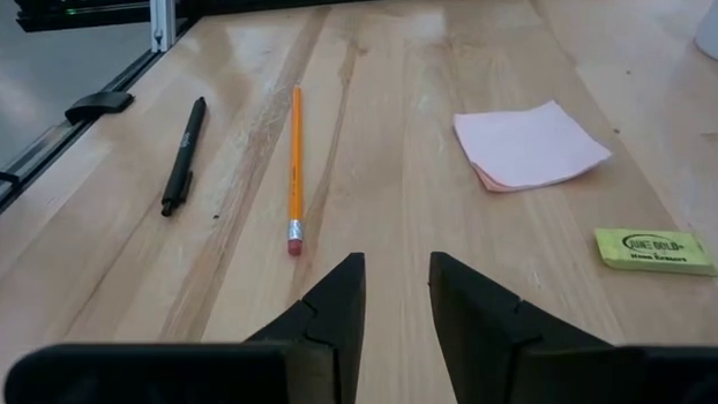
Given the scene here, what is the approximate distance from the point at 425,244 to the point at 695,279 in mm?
123

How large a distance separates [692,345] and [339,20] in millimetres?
435

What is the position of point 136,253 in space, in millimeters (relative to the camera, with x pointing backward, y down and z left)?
(-219, 30, 131)

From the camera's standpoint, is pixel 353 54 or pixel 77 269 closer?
pixel 77 269

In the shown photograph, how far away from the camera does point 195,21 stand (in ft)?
1.651

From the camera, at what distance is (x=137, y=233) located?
0.230 m

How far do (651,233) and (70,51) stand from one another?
0.641 meters

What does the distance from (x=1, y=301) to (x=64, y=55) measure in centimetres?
40.5

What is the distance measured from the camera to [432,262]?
102 mm

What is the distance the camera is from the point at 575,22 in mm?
369

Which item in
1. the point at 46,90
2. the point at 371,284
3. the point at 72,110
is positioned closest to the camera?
the point at 371,284

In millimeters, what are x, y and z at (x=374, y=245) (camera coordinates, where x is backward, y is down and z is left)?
(-203, 24, -8)

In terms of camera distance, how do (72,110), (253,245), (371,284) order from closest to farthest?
(371,284)
(253,245)
(72,110)

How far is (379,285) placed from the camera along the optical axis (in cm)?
18.5

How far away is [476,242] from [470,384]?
12.7 cm

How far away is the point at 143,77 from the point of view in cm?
39.2

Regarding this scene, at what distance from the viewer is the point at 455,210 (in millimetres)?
214

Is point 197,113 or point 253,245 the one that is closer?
point 253,245

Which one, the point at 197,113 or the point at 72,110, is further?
the point at 72,110

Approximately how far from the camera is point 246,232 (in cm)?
22.0

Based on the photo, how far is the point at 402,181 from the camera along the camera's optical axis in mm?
235

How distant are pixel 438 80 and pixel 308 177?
0.495ft

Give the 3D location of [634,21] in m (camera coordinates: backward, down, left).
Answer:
(-0.356, -0.174, -0.265)
